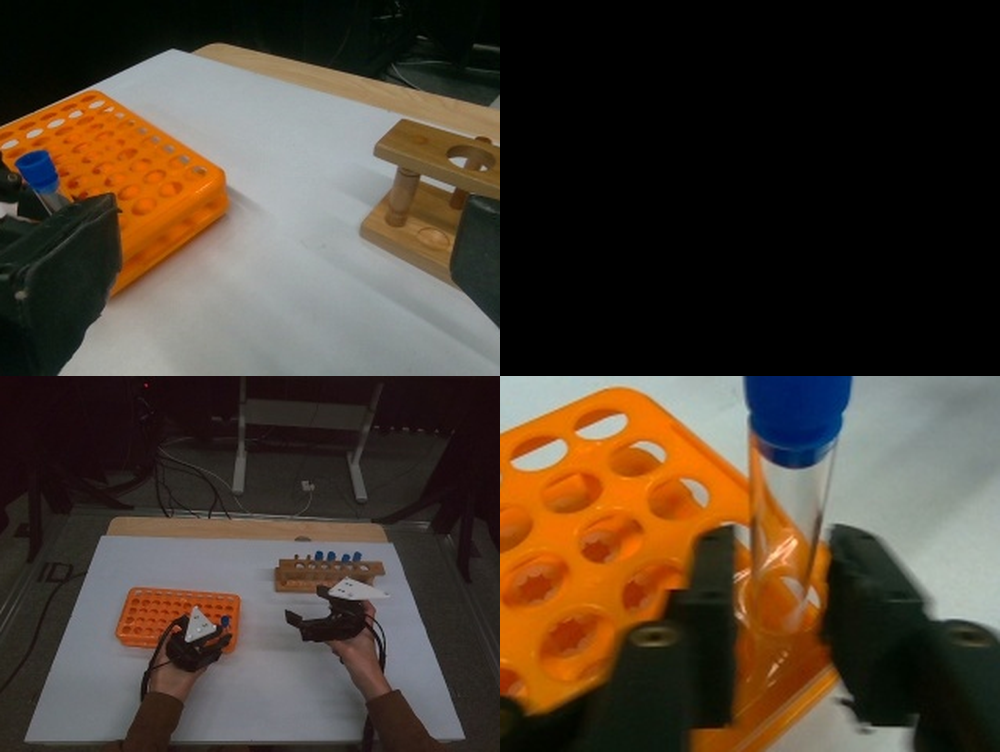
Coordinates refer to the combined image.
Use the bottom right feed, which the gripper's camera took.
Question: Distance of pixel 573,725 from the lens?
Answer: approximately 0.065 m

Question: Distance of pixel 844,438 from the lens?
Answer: approximately 0.223 m

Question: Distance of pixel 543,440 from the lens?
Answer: approximately 0.152 m

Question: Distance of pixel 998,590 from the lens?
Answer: approximately 0.175 m

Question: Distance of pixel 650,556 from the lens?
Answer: approximately 0.121 m

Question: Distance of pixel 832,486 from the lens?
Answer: approximately 0.204 m

